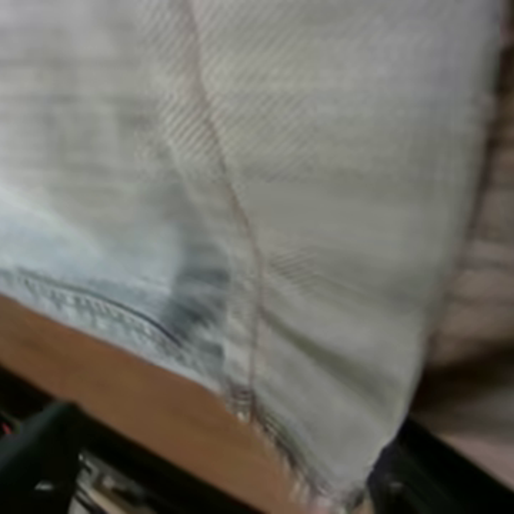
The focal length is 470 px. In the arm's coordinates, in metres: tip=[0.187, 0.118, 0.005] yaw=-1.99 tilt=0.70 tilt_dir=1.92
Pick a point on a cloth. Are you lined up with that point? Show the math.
Cloth: at (183, 166)
Where the gripper would land if lowered vertically: (267, 348)
Offset right in the image: about -0.022 m
Offset up in the image: about 0.042 m
Image right, in the arm's axes = (cos(yaw), sin(yaw)) = (cos(-1.99), sin(-1.99)) = (-0.407, -0.913)
Image up, in the arm's axes = (-sin(yaw), cos(yaw)) = (0.913, -0.407)
Move = offset right * image right + offset up * image up = -0.022 * (-0.407, -0.913) + 0.042 * (0.913, -0.407) = (0.047, 0.003) m
New position = tip + move = (0.187, 0.118) + (0.047, 0.003) = (0.234, 0.121) m
Distance to move = sqrt(0.047^2 + 0.003^2) = 0.047 m
Lined up (within 0.02 m)? 0.047 >= 0.02, so no
